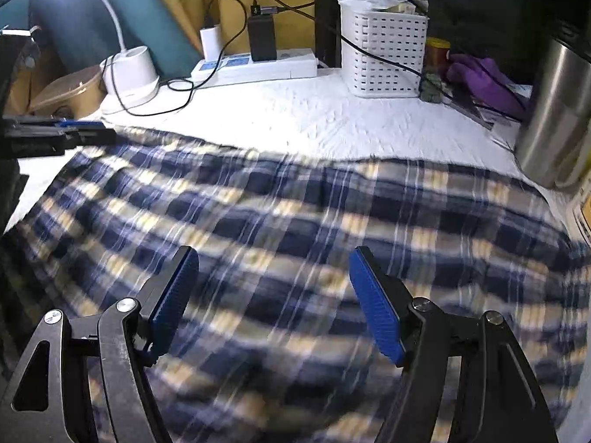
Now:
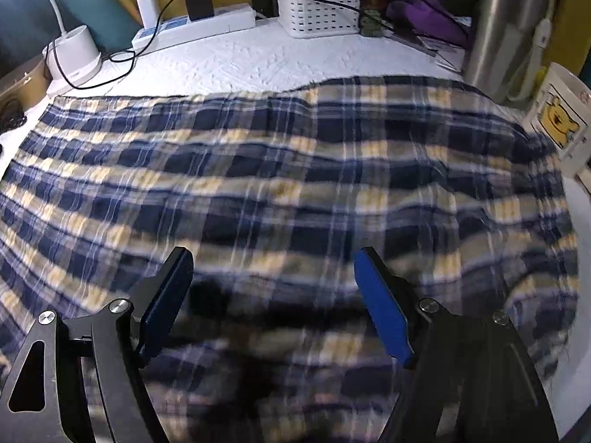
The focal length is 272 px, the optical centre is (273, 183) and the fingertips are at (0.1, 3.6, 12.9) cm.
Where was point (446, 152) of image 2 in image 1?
[490, 249]
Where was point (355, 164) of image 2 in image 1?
[404, 253]
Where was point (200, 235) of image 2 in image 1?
[244, 310]
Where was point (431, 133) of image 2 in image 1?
[482, 226]
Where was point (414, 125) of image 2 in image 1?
[469, 218]
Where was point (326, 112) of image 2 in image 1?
[384, 189]
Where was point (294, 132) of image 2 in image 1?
[347, 207]
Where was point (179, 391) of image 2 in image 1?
out of view
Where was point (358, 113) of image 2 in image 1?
[418, 198]
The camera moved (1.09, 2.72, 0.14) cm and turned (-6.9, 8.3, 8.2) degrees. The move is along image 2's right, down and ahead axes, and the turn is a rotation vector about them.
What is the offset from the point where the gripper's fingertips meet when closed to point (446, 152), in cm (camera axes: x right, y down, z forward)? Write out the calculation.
In image 1: (490, 249)
Lens distortion: too large to triangulate
Estimated depth ≈ 14.0 cm
Right of the camera ≈ 10.5 cm
Down from the camera ≈ -1.9 cm
Offset = (right, down, depth) - fingertips = (10.5, -1.9, 14.0) - (0.1, 3.6, 12.9) = (10.4, -5.5, 1.1) cm
Between the fingers? no
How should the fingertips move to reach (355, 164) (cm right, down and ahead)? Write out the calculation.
In image 1: (404, 253)
Lens distortion: too large to triangulate
Estimated depth ≈ 15.7 cm
Right of the camera ≈ 4.9 cm
Down from the camera ≈ -1.2 cm
Offset = (right, down, depth) - fingertips = (4.9, -1.2, 15.7) - (0.1, 3.6, 12.9) = (4.8, -4.8, 2.8) cm
Between the fingers? no
